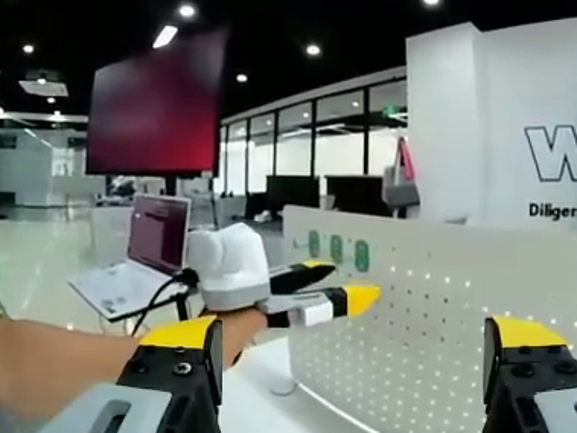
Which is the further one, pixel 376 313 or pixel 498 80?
pixel 498 80

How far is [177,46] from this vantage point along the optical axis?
0.72 meters

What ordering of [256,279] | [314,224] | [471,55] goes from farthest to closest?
[471,55], [314,224], [256,279]

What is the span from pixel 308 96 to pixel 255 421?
4.99 meters

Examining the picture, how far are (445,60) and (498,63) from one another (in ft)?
1.64

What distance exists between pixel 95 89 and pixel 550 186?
289.8 centimetres

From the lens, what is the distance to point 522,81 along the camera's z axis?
1957 mm

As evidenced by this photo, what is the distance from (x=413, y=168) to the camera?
104.24 inches

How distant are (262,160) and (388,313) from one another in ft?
18.57

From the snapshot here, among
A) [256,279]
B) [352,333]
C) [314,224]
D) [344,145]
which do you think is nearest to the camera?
[256,279]

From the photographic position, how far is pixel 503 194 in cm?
224.3

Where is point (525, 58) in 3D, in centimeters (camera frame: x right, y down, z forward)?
(193.9, -128.3, 189.0)

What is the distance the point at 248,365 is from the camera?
68.5 cm

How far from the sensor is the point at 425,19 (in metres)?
2.74

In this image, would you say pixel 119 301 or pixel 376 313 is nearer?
pixel 376 313

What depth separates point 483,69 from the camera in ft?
7.13

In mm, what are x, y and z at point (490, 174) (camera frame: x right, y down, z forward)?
(1704, -321, 2324)

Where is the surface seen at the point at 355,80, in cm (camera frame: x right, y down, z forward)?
(88.5, -187.1, 407.2)

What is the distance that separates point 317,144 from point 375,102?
1198 millimetres

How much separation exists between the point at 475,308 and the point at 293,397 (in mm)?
421

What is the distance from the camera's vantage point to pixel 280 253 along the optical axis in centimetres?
252.4

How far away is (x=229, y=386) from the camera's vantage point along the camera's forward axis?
1.962 feet

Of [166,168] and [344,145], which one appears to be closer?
[166,168]
